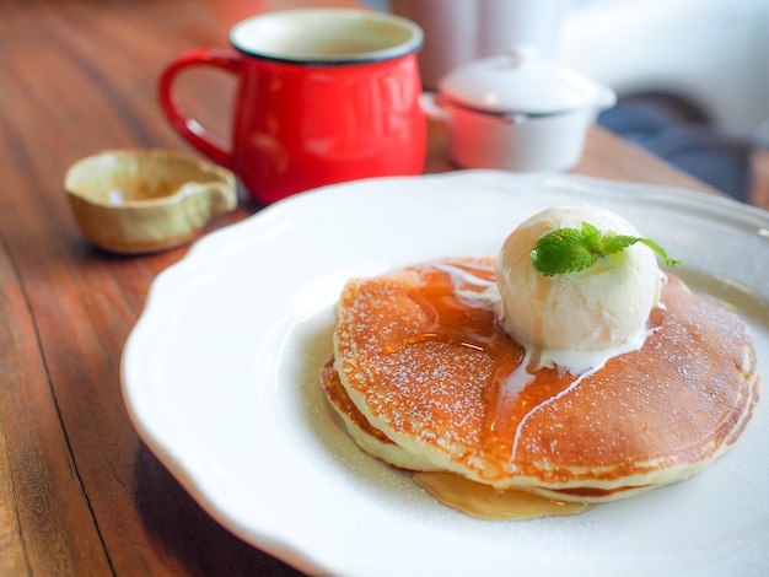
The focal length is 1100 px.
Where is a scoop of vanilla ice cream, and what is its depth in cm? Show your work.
Pixel: (581, 292)
Edge pixels: (498, 282), (660, 290)
Size in pixels = sqrt((660 - 498)^2 + (290 - 282)^2) = 162 px
Real size ≈ 5.5 cm
Depth = focal length * real size / size in pixels = 1100 * 5.5 / 162 = 37.3 cm
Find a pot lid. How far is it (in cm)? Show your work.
Pixel: (522, 85)
Edge pixels: (440, 81), (613, 92)
Size in pixels = sqrt((613 - 440)^2 + (92 - 81)^2) = 173 px
Real size ≈ 7.9 cm
Depth = focal length * real size / size in pixels = 1100 * 7.9 / 173 = 50.2 cm
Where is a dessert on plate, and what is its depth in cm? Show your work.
Pixel: (542, 371)
Edge pixels: (321, 375), (756, 367)
Size in pixels = sqrt((756 - 321)^2 + (375 - 367)^2) = 435 px
Real size ≈ 14.4 cm
Depth = focal length * real size / size in pixels = 1100 * 14.4 / 435 = 36.4 cm
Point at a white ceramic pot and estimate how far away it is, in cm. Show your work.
Pixel: (516, 113)
Edge pixels: (425, 111), (609, 106)
Size in pixels = sqrt((609 - 425)^2 + (111 - 106)^2) = 184 px
Real size ≈ 8.4 cm
Depth = focal length * real size / size in pixels = 1100 * 8.4 / 184 = 50.2 cm
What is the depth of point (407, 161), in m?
0.48
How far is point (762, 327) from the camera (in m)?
0.40
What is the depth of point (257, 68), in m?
0.46
